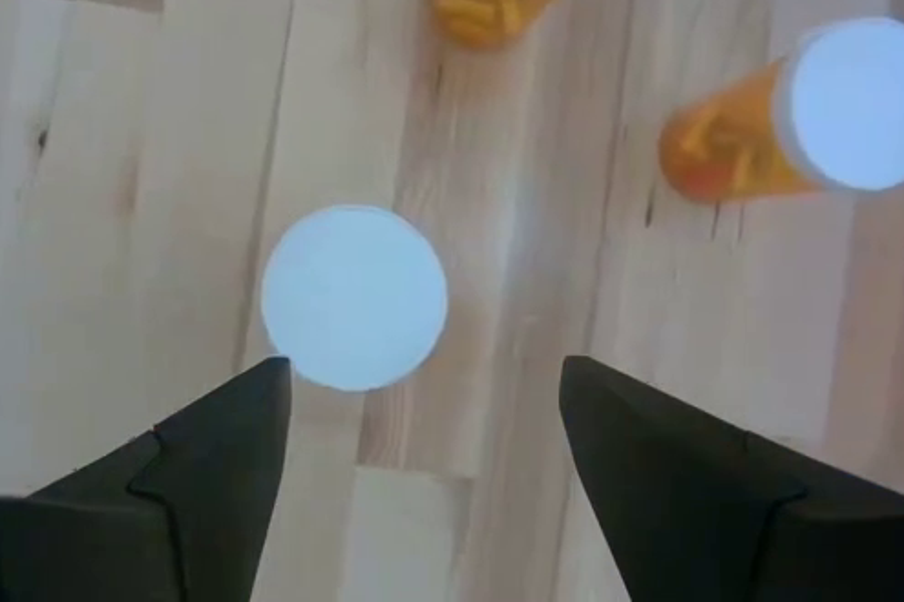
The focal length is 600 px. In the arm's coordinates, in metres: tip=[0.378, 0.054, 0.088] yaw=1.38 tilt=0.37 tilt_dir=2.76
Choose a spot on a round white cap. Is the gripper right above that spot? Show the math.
Round white cap: pixel (355, 276)
Where the gripper would land: (405, 355)
Error right in the picture ≈ -0.013 m
Error up in the picture ≈ 0.019 m
Picture right, in the arm's axes = (cos(yaw), sin(yaw)) = (cos(1.38), sin(1.38)) = (0.190, 0.982)
Picture up, in the arm's axes = (-sin(yaw), cos(yaw)) = (-0.982, 0.190)
Move = error right × picture right + error up × picture up = -0.013 × (0.190, 0.982) + 0.019 × (-0.982, 0.190) = (-0.021, -0.009) m
Goal = tip + move = (0.378, 0.054) + (-0.021, -0.009) = (0.357, 0.045) m
Length of the move = √((-0.021)² + (-0.009)²) = 0.023 m
Lined up (within 0.02 m)? 0.023 ≥ 0.02, so no
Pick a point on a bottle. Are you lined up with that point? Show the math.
Bottle: pixel (833, 121)
Where the gripper would land: (405, 355)
Error right in the picture ≈ 0.111 m
Error up in the picture ≈ 0.059 m
Picture right, in the arm's axes = (cos(yaw), sin(yaw)) = (cos(1.38), sin(1.38)) = (0.190, 0.982)
Picture up, in the arm's axes = (-sin(yaw), cos(yaw)) = (-0.982, 0.190)
Move = error right × picture right + error up × picture up = 0.111 × (0.190, 0.982) + 0.059 × (-0.982, 0.190) = (-0.037, 0.120) m
Goal = tip + move = (0.378, 0.054) + (-0.037, 0.120) = (0.341, 0.174) m
Length of the move = √((-0.037)² + 0.120²) = 0.126 m
Lined up (within 0.02 m)? 0.126 ≥ 0.02, so no
